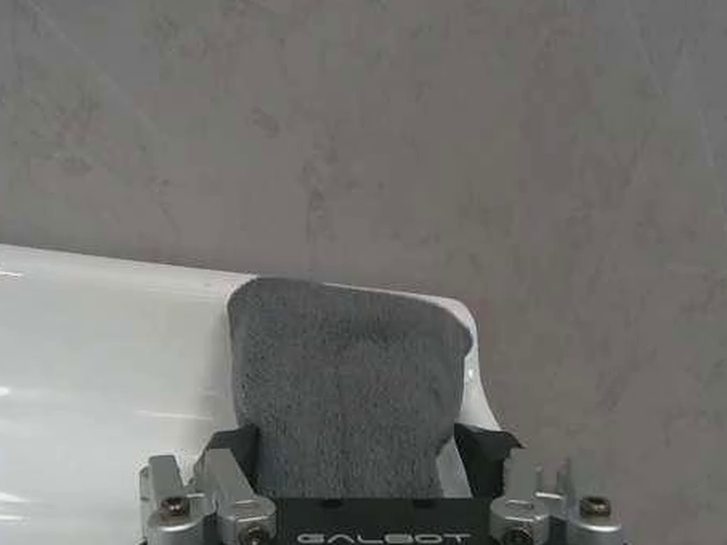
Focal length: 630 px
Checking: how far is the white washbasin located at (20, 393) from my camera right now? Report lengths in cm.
Estimated at 24.0 cm.

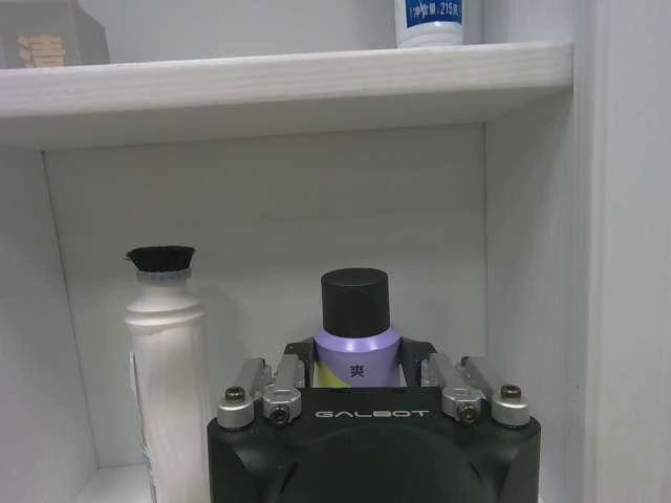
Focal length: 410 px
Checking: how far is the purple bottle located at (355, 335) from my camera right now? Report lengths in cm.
Estimated at 20.7 cm.

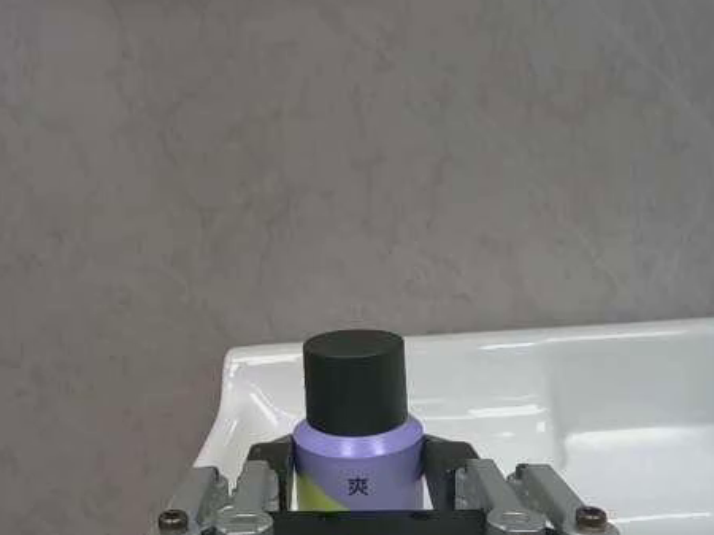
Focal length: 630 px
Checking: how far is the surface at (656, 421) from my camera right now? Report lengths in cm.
Estimated at 42.7 cm.

